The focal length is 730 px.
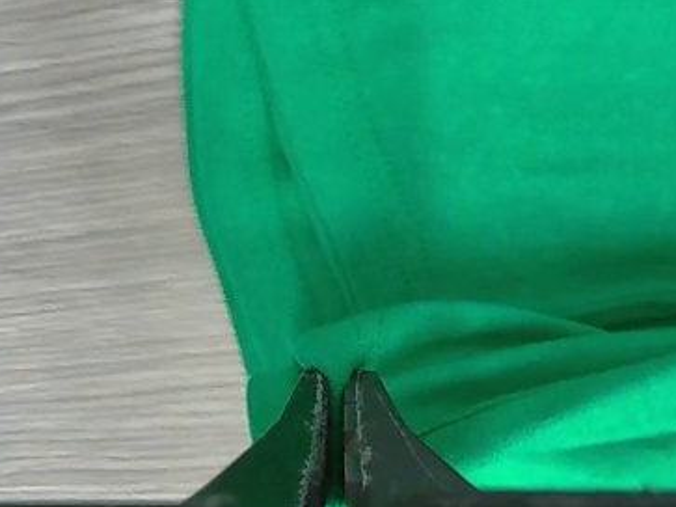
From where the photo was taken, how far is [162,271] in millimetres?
206

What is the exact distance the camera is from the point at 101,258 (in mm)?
207

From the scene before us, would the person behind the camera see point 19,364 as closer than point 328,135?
No

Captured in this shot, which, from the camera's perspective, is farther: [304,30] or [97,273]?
[97,273]

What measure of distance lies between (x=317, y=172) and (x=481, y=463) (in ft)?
0.28

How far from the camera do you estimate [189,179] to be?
0.20 metres

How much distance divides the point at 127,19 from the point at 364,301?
9.2 cm

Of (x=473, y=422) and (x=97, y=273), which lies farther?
(x=97, y=273)

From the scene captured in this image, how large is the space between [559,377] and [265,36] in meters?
0.11

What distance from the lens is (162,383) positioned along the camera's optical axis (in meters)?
0.22

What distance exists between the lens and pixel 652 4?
0.17 metres

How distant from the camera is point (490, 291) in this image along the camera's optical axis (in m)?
0.18

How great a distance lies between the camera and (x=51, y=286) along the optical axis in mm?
211

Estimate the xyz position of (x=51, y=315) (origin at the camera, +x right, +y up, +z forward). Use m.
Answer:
(-0.083, -0.018, 0.214)

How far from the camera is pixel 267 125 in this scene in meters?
0.18

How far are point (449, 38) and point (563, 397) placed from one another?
92 mm

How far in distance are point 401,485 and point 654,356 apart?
0.12 meters

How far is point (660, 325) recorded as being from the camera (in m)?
0.18

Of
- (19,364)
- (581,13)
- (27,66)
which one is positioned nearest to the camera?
(581,13)

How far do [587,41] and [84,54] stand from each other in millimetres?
125

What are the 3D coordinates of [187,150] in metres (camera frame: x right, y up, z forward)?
(-0.039, 0.027, 0.193)

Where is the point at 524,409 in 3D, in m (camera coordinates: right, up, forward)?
(0.048, -0.040, 0.183)

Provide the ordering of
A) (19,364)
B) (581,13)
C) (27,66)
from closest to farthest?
(581,13)
(27,66)
(19,364)
